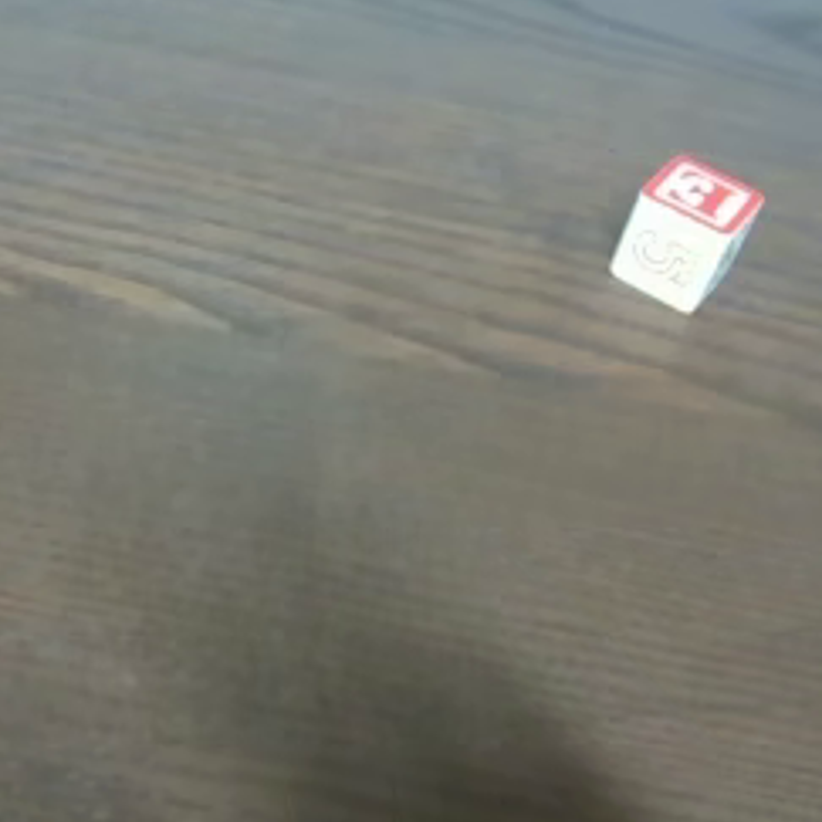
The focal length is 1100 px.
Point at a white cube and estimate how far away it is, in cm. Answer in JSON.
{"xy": [695, 214], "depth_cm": 32.1}
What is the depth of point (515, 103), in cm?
40.7
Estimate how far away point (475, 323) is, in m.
0.326
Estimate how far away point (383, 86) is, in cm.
40.4
